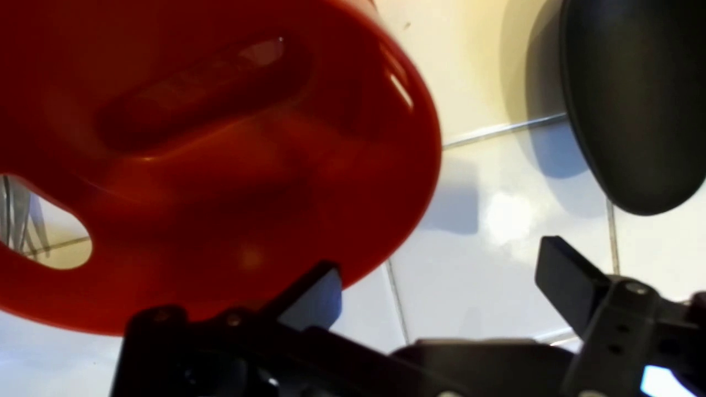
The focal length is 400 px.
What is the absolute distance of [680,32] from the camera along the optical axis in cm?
15.8

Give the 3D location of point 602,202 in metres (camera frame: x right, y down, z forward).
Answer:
(0.119, 0.000, 0.195)

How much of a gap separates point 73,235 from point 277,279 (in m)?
0.093

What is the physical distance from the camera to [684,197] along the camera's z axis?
16.0cm

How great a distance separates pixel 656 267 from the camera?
0.671ft

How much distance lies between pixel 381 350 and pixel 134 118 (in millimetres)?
150

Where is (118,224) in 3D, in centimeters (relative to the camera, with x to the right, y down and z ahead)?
(-10.6, 1.1, 18.2)

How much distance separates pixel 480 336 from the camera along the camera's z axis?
8.13 inches

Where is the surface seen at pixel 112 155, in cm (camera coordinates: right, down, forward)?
(-10.6, -2.0, 17.7)

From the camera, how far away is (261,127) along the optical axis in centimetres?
18.1

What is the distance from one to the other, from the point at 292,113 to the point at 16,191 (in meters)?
0.122

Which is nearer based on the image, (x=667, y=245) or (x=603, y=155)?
(x=603, y=155)

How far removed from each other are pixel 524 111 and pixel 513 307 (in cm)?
9.6

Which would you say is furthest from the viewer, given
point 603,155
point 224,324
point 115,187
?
point 115,187

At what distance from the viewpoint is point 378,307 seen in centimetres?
19.9

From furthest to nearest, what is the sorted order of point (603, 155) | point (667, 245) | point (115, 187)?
1. point (667, 245)
2. point (115, 187)
3. point (603, 155)

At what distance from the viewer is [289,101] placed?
179 mm

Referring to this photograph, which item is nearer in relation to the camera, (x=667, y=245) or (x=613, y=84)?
(x=613, y=84)

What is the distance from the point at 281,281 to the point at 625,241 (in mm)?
169

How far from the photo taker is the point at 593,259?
201mm

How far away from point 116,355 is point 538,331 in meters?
0.203

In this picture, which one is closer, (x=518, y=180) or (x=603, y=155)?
(x=603, y=155)

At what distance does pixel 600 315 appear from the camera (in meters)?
0.096
